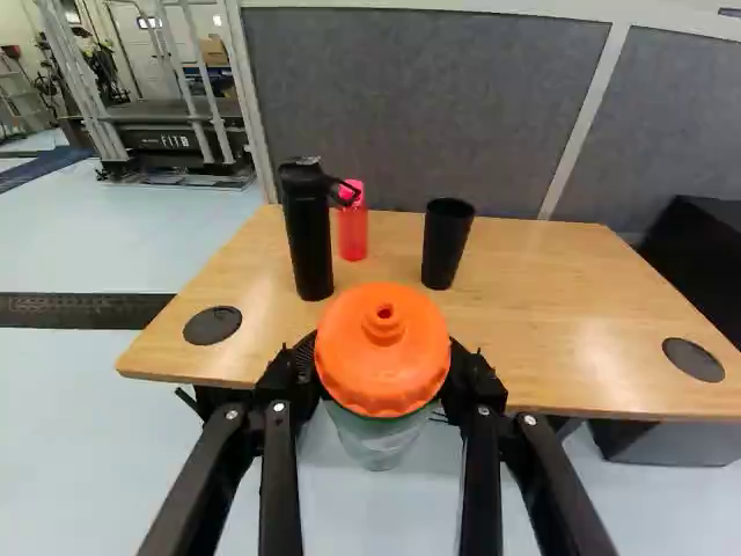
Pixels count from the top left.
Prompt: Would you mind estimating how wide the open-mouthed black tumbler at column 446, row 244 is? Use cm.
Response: I'd say 7.7 cm.

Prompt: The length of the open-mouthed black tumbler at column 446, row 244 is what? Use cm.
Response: I'd put the open-mouthed black tumbler at column 446, row 244 at 17.8 cm.

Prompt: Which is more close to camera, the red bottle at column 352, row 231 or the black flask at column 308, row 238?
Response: The black flask.

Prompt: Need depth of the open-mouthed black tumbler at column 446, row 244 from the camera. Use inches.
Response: I'd estimate 19.8 in.

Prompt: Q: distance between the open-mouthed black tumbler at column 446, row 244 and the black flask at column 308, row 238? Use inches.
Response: Somewhere around 9.6 in.

